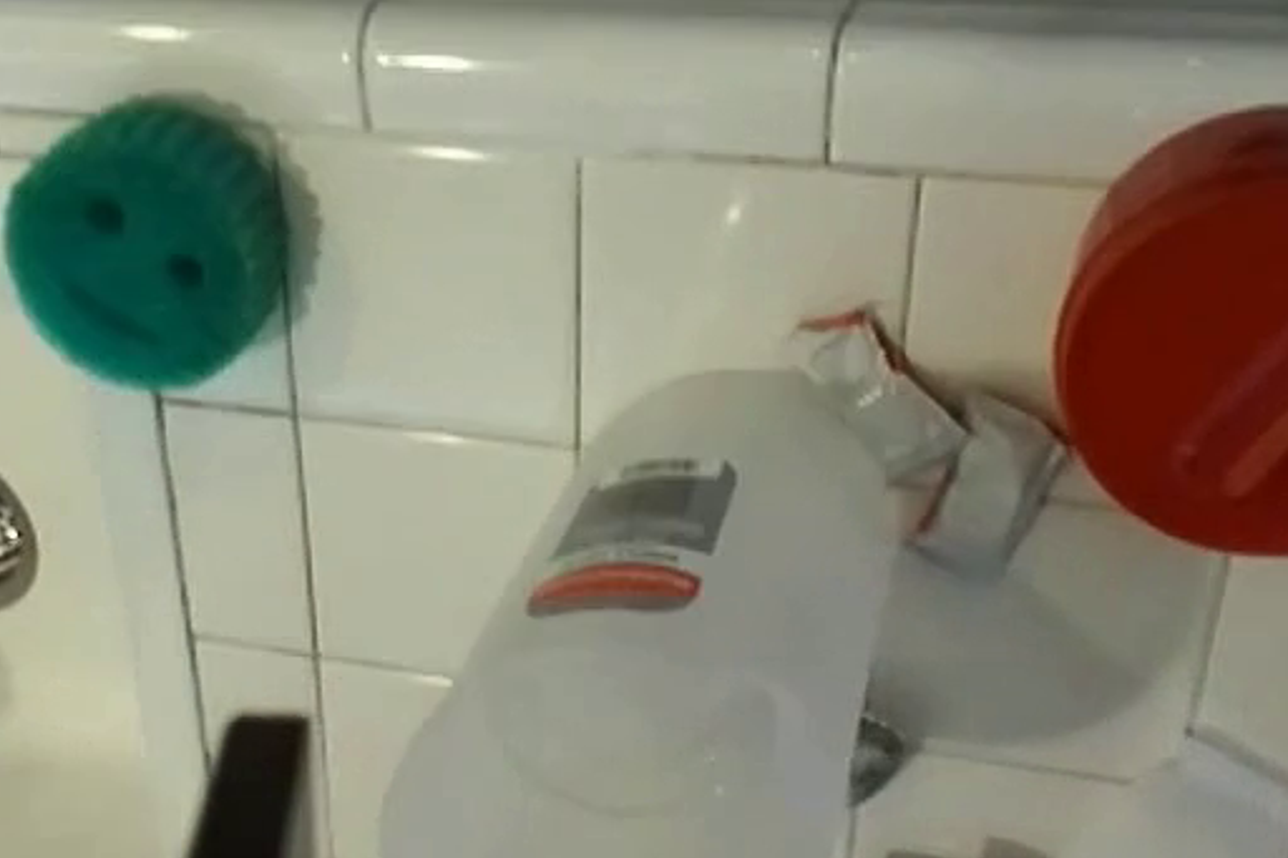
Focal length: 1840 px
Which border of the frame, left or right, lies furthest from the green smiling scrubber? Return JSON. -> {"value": "right"}
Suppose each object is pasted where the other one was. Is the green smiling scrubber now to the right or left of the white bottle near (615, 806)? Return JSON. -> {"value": "right"}
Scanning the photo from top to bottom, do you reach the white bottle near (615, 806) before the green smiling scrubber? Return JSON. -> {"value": "no"}
